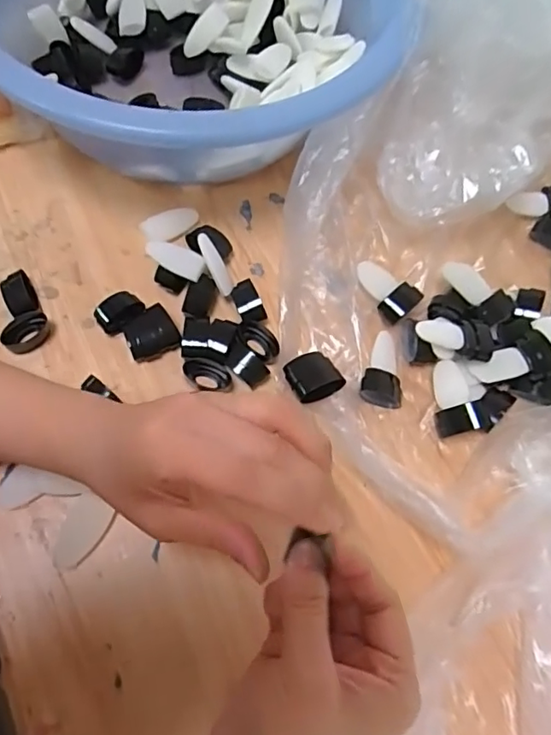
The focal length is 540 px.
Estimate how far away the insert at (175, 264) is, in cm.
38.7
